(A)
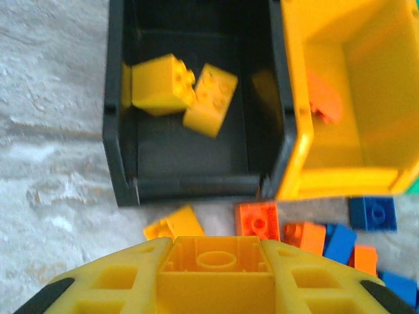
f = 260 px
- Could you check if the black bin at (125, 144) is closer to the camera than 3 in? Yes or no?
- No.
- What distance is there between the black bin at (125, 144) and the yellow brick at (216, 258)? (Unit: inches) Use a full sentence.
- The black bin at (125, 144) and the yellow brick at (216, 258) sit about 4.5 in from each other.
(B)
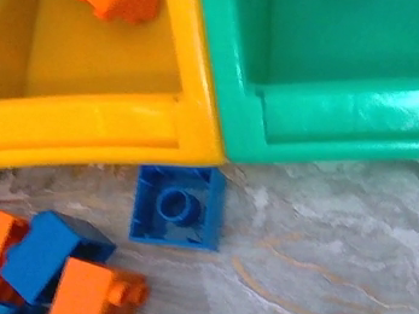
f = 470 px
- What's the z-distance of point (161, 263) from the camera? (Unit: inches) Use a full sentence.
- Point (161, 263) has a depth from the camera of 7.9 in.
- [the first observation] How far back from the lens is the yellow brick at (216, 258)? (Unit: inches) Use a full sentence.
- In camera coordinates, the yellow brick at (216, 258) has a depth of 3.2 in.
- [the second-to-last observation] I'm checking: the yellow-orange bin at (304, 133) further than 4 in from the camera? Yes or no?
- Yes.
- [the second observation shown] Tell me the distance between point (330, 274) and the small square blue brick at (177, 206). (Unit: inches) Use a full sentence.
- Taking depth into account, point (330, 274) and the small square blue brick at (177, 206) are 2.6 in apart.
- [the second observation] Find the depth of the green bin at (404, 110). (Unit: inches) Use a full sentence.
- The image puts the green bin at (404, 110) at a depth of 5.9 in.
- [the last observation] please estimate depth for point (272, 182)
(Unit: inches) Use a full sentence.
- From the lens, point (272, 182) is about 7.8 in away.
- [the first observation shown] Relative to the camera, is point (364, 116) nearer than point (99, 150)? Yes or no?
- No.
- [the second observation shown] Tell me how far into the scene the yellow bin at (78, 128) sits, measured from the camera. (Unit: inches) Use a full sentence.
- Looking through the camera, the yellow bin at (78, 128) is about 7.2 in away.
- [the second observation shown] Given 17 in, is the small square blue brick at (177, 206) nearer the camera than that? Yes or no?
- Yes.
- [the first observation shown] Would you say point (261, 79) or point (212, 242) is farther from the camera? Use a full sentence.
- Given point (261, 79) and point (212, 242), the farther one from the lens is point (261, 79).
